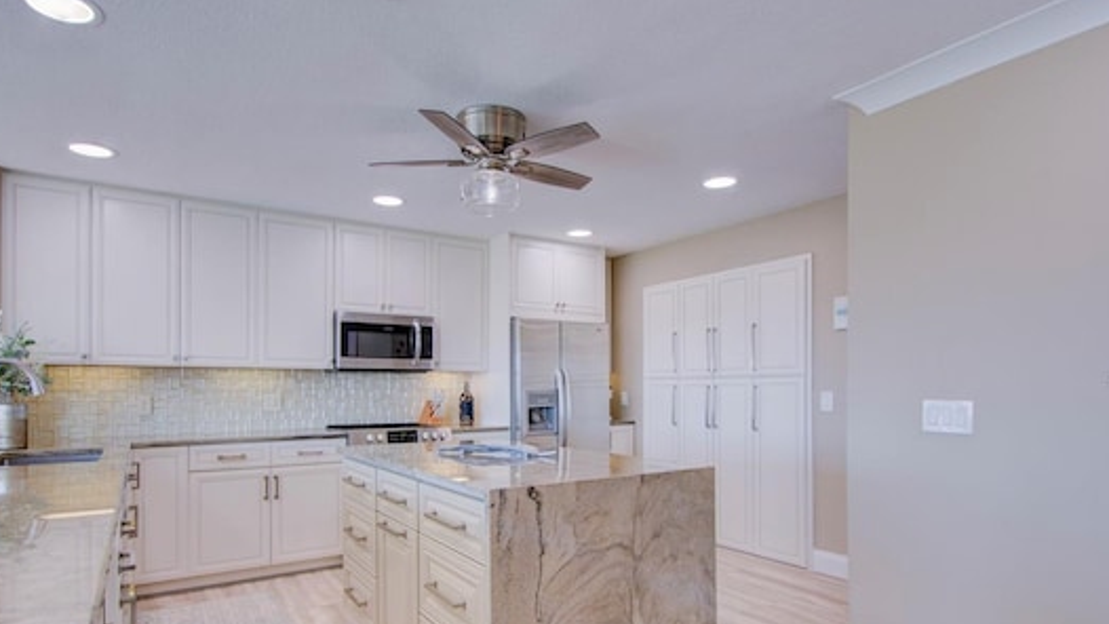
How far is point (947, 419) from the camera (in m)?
2.299
